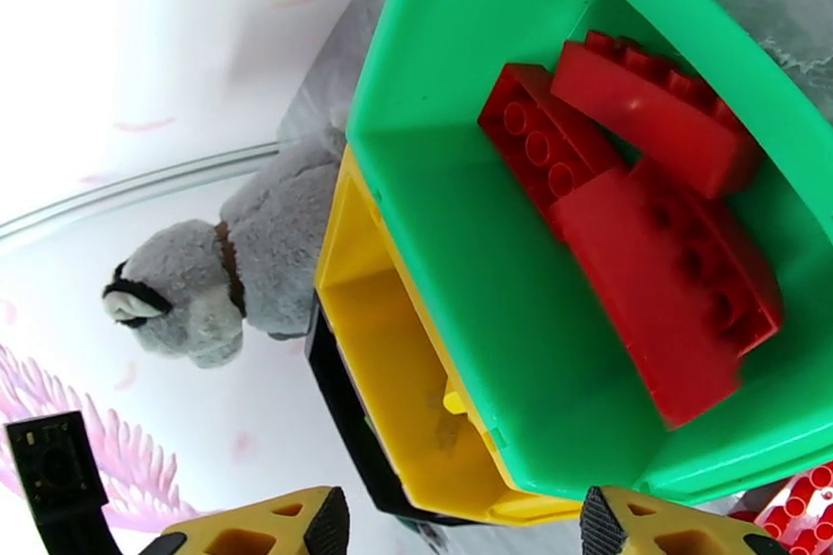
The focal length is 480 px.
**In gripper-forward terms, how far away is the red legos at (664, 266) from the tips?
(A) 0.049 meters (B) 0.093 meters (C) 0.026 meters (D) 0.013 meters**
(A)

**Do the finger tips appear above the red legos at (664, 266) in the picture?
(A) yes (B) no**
(B)

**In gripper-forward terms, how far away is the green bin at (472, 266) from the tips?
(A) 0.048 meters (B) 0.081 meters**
(B)

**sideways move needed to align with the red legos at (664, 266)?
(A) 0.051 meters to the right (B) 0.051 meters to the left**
(A)

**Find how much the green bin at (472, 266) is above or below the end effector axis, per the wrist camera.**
0.016 meters up

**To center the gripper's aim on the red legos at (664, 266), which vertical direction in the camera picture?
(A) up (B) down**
(A)

